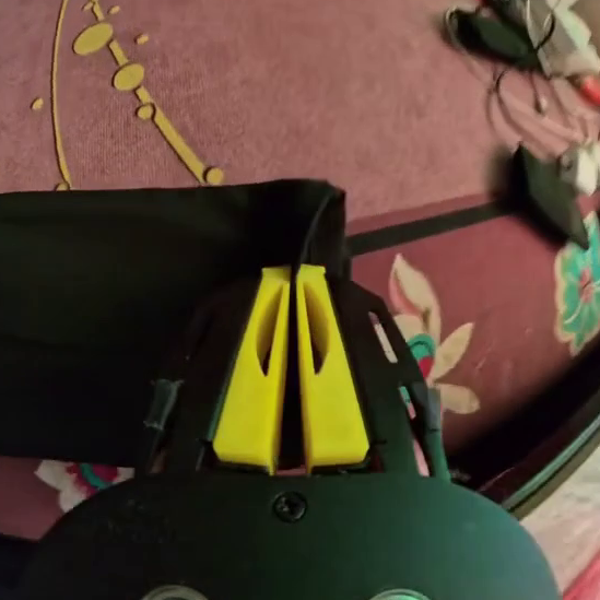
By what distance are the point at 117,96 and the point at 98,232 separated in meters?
0.14

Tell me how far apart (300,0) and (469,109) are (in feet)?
0.75

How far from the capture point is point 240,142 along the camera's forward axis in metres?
0.23

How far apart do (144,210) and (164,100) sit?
0.358 feet

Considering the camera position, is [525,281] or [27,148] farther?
[525,281]

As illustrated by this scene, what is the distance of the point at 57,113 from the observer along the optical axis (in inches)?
7.97

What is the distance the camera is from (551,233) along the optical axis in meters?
0.28

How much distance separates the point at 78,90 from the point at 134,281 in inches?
8.29

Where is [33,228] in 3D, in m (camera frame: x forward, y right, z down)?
(0.191, -0.220, -0.053)

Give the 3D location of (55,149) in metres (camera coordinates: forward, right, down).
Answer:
(0.202, -0.222, -0.132)

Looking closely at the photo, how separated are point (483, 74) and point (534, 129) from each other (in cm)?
9.5

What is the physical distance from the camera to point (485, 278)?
0.26 m

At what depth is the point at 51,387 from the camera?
19.5 centimetres

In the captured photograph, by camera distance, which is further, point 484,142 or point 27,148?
point 484,142

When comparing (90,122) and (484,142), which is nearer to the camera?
(90,122)

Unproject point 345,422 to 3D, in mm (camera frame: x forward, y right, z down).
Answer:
(68, 11, 28)

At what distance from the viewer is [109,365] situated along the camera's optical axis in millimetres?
203

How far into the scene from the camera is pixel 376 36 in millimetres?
252

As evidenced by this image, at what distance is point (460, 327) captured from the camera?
25.9 cm

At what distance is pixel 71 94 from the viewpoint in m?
0.20

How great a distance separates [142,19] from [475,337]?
478mm
